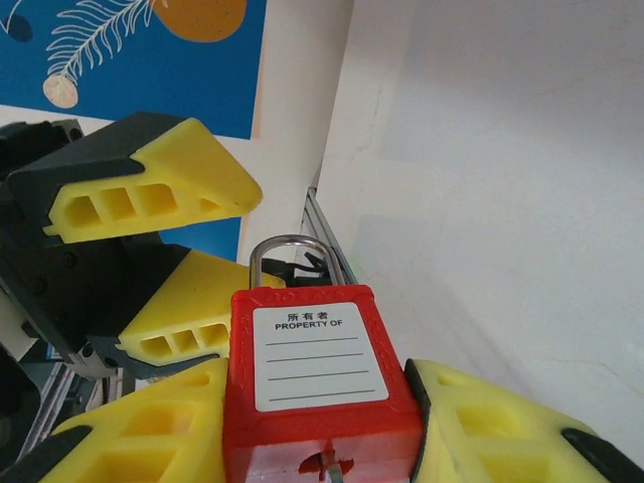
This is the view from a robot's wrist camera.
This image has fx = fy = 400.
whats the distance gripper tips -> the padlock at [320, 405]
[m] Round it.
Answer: 0.02m
